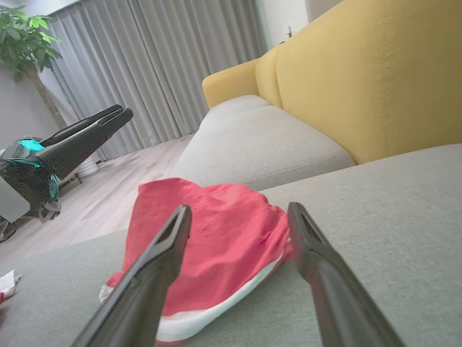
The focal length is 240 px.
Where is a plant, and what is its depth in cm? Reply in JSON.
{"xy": [14, 34], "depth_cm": 221.3}
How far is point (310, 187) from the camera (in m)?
0.389
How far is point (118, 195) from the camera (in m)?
1.967
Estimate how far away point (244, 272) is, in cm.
20.9
